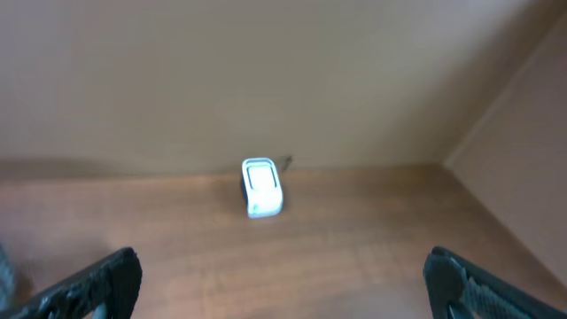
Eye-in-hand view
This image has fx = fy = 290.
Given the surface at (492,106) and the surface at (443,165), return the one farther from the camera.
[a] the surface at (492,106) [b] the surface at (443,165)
b

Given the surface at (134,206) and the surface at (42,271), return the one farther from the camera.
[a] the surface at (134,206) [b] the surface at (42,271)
a

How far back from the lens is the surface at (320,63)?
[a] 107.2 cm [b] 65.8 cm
b

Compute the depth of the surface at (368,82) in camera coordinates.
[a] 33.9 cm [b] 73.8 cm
b

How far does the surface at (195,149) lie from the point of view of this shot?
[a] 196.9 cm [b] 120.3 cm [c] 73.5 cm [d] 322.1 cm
c

